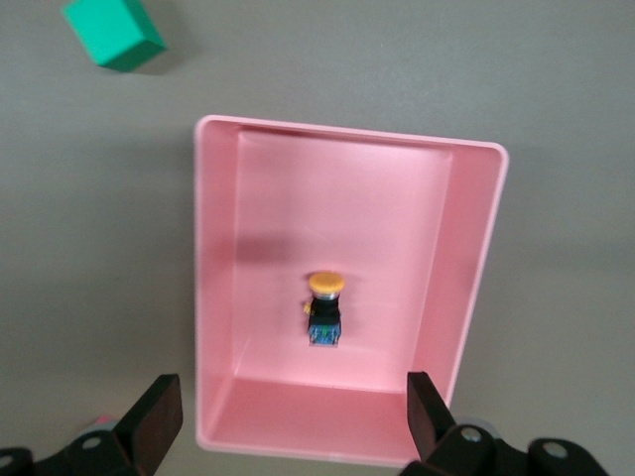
Seen from the camera, pixel (x=543, y=317) lies further off than pixel (x=373, y=84) by about 0.070 meters.
The distance from pixel (x=373, y=84) to pixel (x=99, y=95) is 0.273 meters.
The real-world distance between pixel (x=127, y=328) and pixel (x=569, y=111) is approximately 0.538 meters.
From where the picture was taken, pixel (x=127, y=328) is about 0.461 meters away.
The segment joining pixel (x=543, y=317) and pixel (x=326, y=328) has a length of 0.252 meters.
The range from the camera to pixel (x=99, y=95) is 0.381 meters.
Seen from the camera, pixel (x=326, y=328) lies at a depth of 0.416 meters.
From the viewpoint of this photo, pixel (x=569, y=111) is 0.373 meters away.
